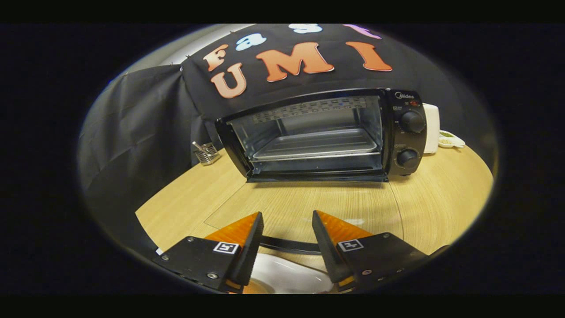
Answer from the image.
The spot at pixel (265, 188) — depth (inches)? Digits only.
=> 12.5
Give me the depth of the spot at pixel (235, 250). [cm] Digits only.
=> 6.8
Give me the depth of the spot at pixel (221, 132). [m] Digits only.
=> 0.267
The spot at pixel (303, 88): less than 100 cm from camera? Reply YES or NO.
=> YES
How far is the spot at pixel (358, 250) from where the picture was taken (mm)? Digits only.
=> 63
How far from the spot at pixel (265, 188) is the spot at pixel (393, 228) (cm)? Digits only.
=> 26.7
